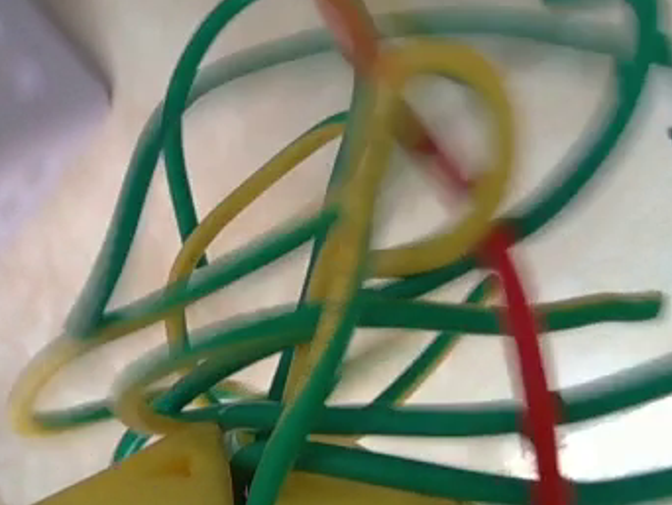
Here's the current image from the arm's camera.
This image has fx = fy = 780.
(1) Say the depth of the surface at (283, 99). Roughly is fine. Spell it out.
Solution: one hundred sixty-two millimetres
(2) Is it the case that the surface at (295, 181) is closer to the camera than the surface at (393, 30)?
Solution: no
(3) I want to know how far the surface at (559, 236) is from the camera. Roughly is fine. Spell it out.
Solution: one hundred fifty-one millimetres
(4) Estimate the camera's range to the surface at (285, 114). Roughly is fine. Spell it out.
Solution: one hundred sixty-three millimetres
(5) how far away is the surface at (505, 441) from the camera in this shot
Roughly is fine. Spell it out.
Solution: one hundred seventy-five millimetres
(6) What's the camera's distance to the surface at (492, 466)? Roughly is fine. Spell it out.
Solution: one hundred eighty millimetres
(7) In the actual world, the surface at (505, 441) is how far from the surface at (283, 99)? Roughly is fine. Spell it out.
Solution: eighty-seven millimetres
